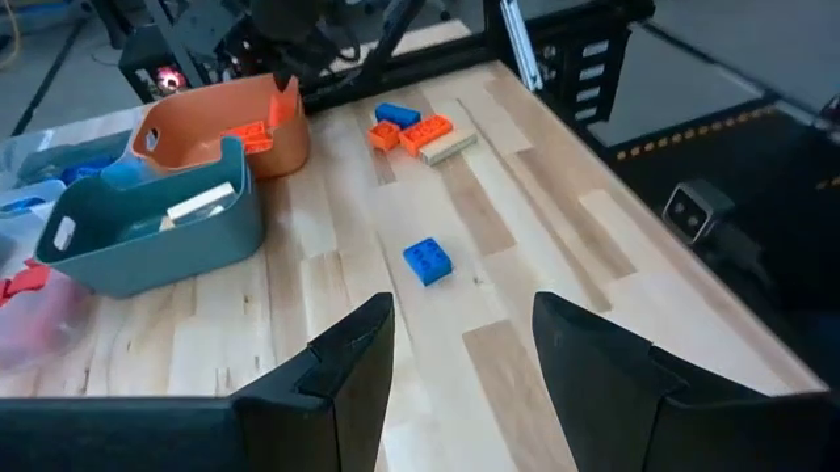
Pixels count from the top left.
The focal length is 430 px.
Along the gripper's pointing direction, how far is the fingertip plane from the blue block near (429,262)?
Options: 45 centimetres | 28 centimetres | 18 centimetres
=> 28 centimetres
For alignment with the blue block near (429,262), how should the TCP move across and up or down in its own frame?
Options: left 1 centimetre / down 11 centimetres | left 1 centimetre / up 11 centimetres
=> left 1 centimetre / down 11 centimetres
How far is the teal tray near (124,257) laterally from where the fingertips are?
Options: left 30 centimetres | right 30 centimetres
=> left 30 centimetres
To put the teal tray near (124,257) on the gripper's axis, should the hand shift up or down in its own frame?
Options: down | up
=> down
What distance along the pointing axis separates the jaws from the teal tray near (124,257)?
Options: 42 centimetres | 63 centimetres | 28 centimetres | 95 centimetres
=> 28 centimetres
